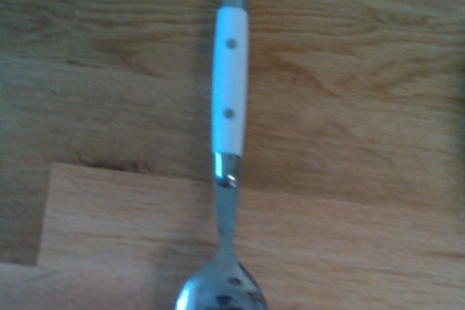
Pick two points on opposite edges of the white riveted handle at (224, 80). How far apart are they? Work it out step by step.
Physical size ≈ 1.6 cm
Opposite edges: (213, 80), (246, 81)
Apparent size = √((246 − 213)² + (81 − 80)²) = 33 px
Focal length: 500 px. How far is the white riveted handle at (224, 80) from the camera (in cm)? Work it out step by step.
Distance = focal length × physical size ÷ apparent size = 500 × 1.6 ÷ 33 = 24.2 cm
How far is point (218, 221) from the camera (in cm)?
23.8
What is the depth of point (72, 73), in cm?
26.5
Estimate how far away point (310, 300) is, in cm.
24.1
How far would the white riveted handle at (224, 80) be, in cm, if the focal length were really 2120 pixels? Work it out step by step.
Distance = focal length × physical size ÷ apparent size = 2120 × 1.6 ÷ 33 = 102.8 cm
